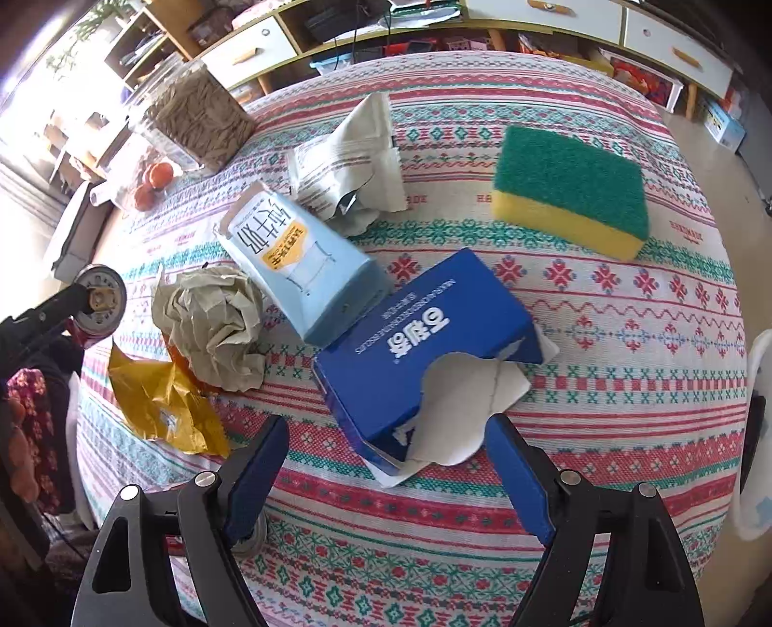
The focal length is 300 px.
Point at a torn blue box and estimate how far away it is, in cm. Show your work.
Position in the image: (457, 307)
Opposite edges: (339, 425), (510, 293)
Apparent size = sqrt((510 - 339)^2 + (425 - 293)^2) = 216 px
Actual size: about 9.7 cm
Depth = focal length * actual size / apparent size = 300 * 9.7 / 216 = 13.5 cm
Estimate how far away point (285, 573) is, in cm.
13.1
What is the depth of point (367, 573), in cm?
12.1
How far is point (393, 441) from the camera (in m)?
0.122
